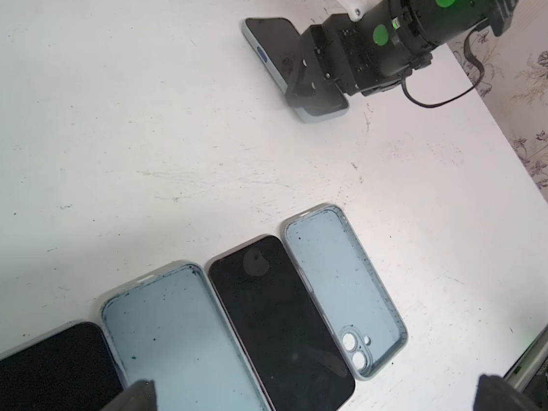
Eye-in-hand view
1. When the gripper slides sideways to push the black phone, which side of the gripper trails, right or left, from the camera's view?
right
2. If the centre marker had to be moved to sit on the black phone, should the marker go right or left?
left
